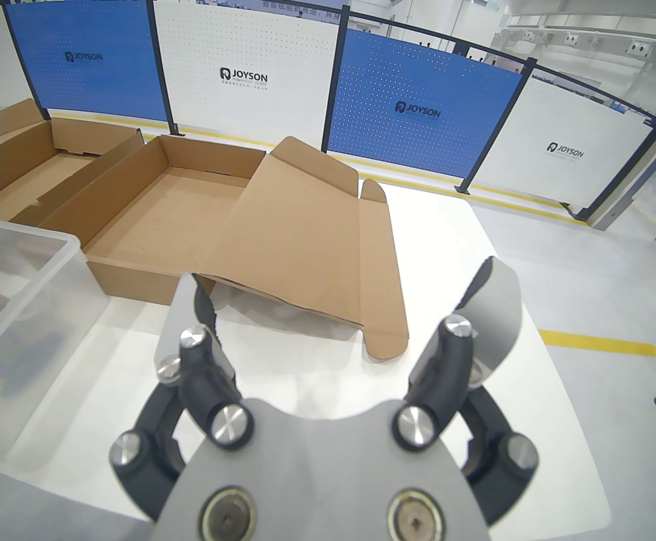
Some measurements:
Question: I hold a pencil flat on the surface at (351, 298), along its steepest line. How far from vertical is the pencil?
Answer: 67 deg.

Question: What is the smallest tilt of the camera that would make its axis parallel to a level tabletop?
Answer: 49 deg.

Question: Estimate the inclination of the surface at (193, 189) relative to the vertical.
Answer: 89 deg.

